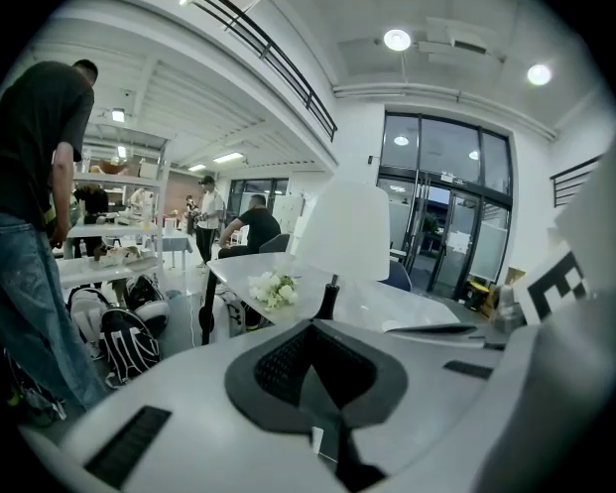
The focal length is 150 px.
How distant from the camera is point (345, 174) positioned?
3414 millimetres

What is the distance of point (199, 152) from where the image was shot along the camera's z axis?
3.314 m

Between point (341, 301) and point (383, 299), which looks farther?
point (383, 299)

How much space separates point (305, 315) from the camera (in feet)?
1.415

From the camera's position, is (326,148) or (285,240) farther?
(326,148)

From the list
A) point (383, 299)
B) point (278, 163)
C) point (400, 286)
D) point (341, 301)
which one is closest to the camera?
point (341, 301)

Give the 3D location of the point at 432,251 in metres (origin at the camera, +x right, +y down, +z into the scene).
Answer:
(2.818, 0.107, 2.820)

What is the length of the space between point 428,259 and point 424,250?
0.227 meters

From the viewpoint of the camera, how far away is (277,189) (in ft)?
14.668

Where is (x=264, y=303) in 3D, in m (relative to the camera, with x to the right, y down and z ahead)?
(-0.139, 0.181, 0.451)

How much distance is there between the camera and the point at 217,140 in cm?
285.0

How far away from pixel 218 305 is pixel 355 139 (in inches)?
169.29

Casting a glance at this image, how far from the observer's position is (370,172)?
3159 millimetres

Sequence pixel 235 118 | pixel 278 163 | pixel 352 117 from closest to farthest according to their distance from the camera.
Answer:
pixel 235 118
pixel 352 117
pixel 278 163

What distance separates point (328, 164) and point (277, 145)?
1273mm

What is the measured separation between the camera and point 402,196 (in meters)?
3.087

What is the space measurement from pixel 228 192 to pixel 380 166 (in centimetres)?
517.1

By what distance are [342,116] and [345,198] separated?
474.0 cm

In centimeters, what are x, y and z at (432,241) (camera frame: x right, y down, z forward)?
(281.2, -11.7, 281.5)

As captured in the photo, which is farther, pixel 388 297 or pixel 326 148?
pixel 326 148

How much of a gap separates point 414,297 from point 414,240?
2538 mm

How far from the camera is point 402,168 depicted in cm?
297.9

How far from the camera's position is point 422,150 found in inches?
108.09
